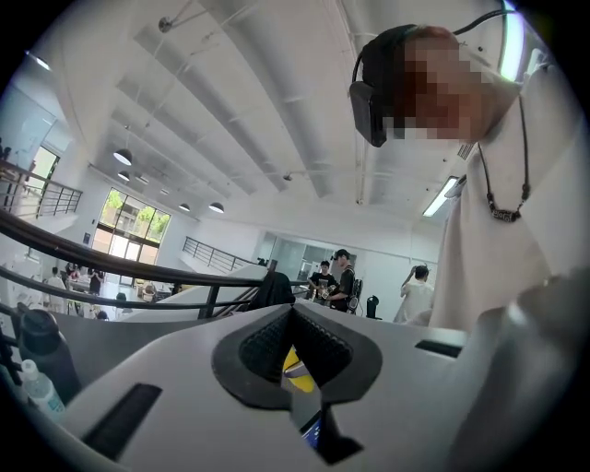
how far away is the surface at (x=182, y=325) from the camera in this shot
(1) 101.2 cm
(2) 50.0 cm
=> 2
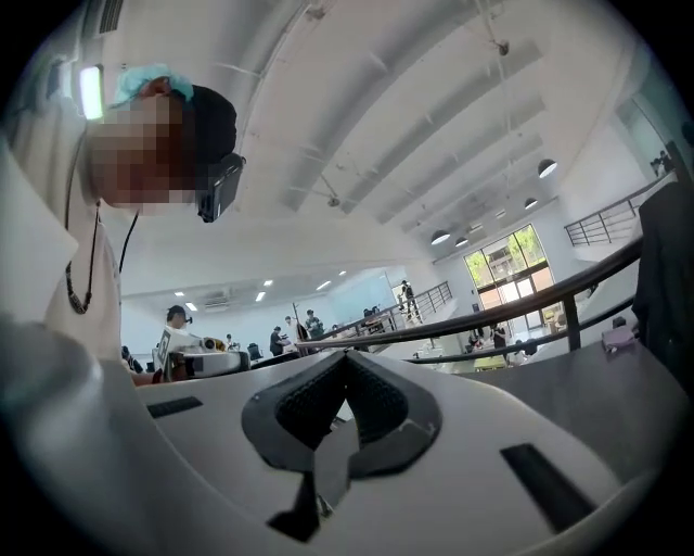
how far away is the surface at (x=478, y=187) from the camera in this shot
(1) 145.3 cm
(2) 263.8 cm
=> 2
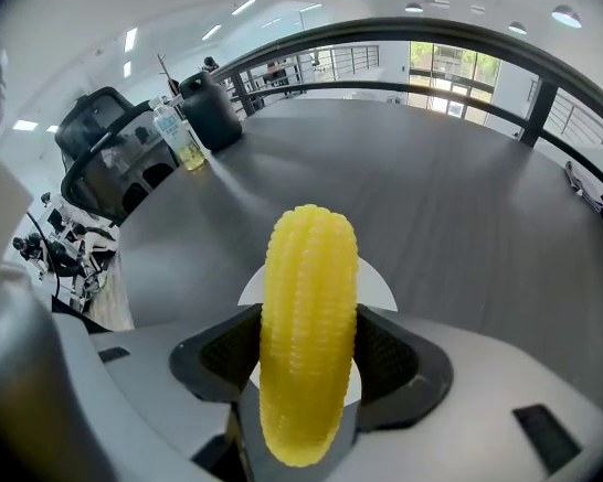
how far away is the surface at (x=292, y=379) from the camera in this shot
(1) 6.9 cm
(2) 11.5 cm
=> 1
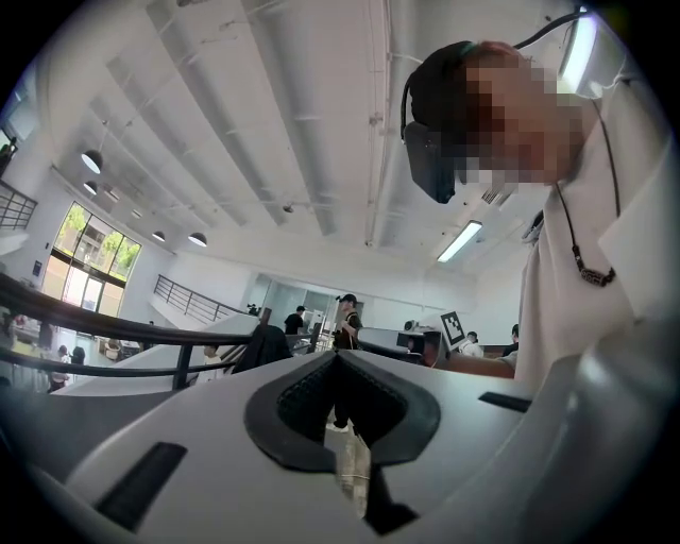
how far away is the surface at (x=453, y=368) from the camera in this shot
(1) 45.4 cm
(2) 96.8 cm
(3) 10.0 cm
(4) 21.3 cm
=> 4
